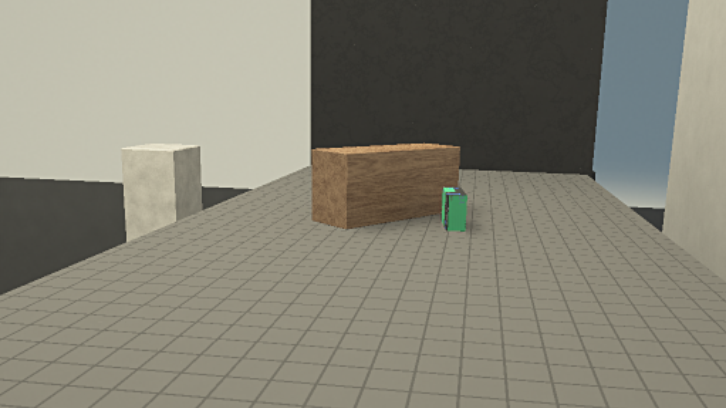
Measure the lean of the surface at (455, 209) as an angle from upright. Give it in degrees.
0
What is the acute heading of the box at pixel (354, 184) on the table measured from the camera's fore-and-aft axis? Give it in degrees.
48
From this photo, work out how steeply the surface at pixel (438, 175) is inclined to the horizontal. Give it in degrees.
90
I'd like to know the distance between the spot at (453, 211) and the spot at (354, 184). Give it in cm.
14.6
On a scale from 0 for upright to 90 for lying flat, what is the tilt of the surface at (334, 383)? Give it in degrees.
90
